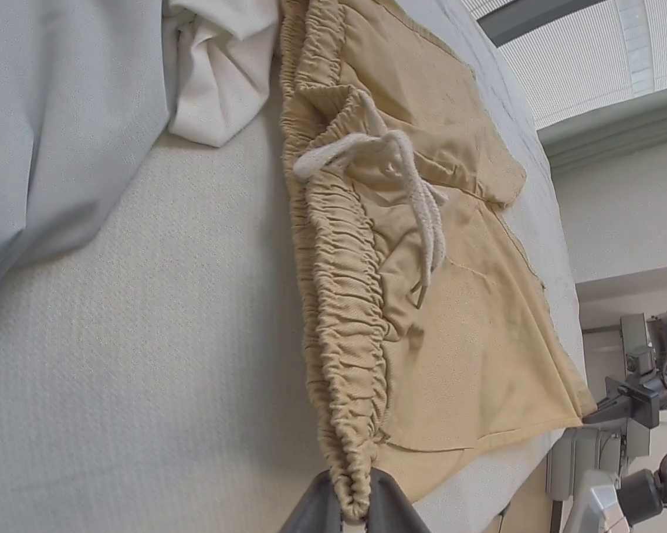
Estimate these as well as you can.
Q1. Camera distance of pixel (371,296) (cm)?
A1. 10.4 cm

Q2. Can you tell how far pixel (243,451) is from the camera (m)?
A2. 0.102 m

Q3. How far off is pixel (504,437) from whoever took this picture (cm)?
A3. 21.9 cm

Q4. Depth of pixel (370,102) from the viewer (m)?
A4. 0.130 m

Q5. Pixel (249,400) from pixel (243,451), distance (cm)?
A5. 2.0 cm

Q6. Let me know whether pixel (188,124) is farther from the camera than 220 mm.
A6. No

